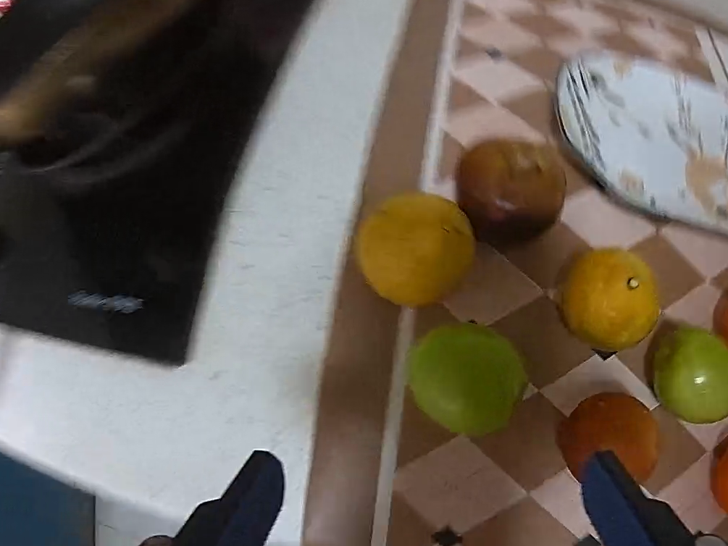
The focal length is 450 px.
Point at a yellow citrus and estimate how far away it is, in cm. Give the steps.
Location: (417, 245)
Endpoints: (369, 285), (462, 211)
Span in pixels = sqrt((462 - 369)^2 + (285 - 211)^2) = 119 px
True span: about 6.0 cm
Distance from the camera = focal length * true span / span in pixels = 450 * 6.0 / 119 = 22.7 cm
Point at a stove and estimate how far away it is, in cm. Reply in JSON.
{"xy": [95, 225], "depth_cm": 27.5}
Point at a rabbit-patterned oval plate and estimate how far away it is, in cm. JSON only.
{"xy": [679, 150], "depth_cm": 29.1}
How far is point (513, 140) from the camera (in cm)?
23.0
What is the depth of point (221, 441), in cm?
24.3
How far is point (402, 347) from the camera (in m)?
0.259
